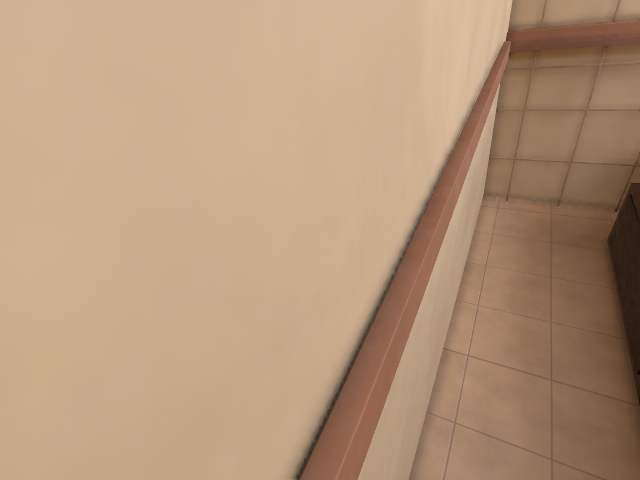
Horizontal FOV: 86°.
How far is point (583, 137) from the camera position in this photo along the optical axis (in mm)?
1949

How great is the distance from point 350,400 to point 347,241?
0.523 ft

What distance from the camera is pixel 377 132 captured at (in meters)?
0.34

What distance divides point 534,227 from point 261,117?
89.90 inches

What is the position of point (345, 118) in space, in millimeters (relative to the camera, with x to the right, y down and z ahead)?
(20, -95, 269)

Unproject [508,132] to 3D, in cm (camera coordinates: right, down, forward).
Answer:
(115.4, -65.8, 210.7)

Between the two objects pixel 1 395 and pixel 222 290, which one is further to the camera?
pixel 222 290

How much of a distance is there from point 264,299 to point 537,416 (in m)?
1.42

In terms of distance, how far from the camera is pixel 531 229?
204.0 cm

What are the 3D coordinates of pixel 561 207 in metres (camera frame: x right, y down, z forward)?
(1.521, -0.205, 2.167)

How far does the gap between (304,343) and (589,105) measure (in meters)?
2.25

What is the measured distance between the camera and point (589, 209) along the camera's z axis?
2110mm

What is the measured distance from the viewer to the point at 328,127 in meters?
0.25

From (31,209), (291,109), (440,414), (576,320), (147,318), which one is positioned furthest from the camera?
(576,320)

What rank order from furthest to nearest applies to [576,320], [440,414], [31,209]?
[576,320] > [440,414] > [31,209]

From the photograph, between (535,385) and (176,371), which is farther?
(535,385)

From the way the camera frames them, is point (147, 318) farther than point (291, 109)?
No

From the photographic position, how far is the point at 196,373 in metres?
0.17

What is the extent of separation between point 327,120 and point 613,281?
200.3 cm

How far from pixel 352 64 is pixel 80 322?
24.4cm

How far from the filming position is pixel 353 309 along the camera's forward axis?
361mm

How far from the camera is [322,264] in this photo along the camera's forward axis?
275 millimetres

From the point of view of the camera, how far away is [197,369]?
169 millimetres
